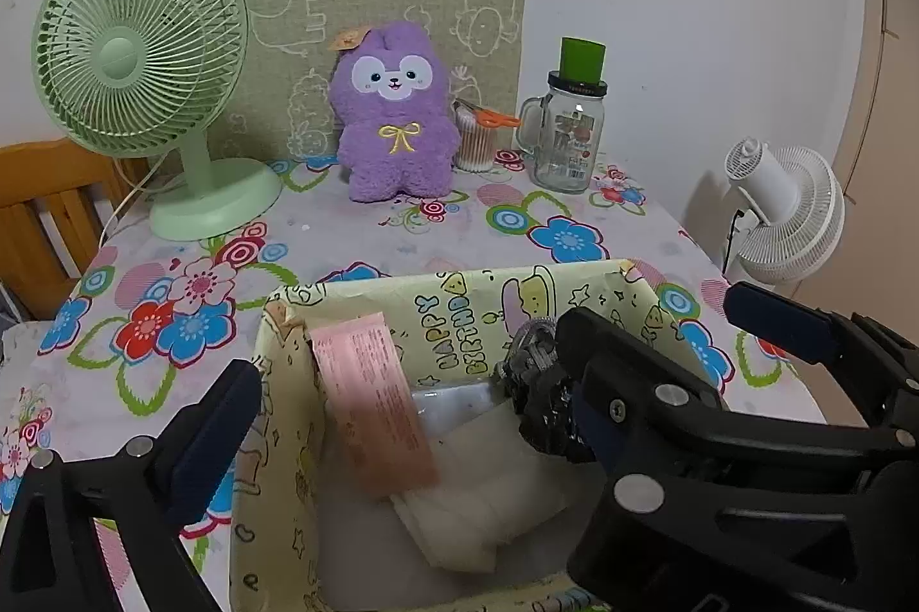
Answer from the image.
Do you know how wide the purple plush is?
Something like 123mm.
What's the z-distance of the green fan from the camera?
About 214mm.
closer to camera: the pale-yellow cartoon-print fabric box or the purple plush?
The pale-yellow cartoon-print fabric box is closer.
